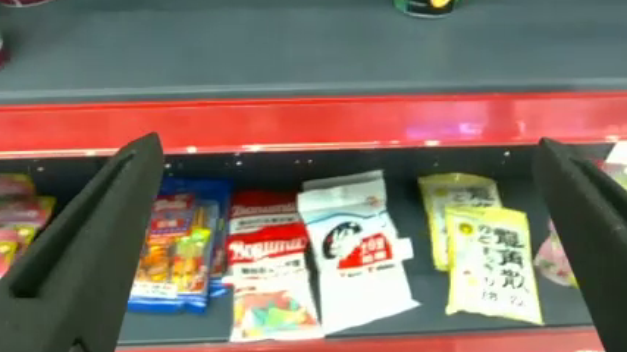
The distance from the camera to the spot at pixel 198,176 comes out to 852mm.
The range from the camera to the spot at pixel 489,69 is 383mm.
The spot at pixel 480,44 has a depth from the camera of 414mm.
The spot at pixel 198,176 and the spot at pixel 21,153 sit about 480mm from each other.
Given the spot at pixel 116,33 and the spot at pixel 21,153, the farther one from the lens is the spot at pixel 116,33.
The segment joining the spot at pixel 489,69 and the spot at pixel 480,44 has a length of 42mm.
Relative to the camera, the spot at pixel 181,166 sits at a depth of 840mm.
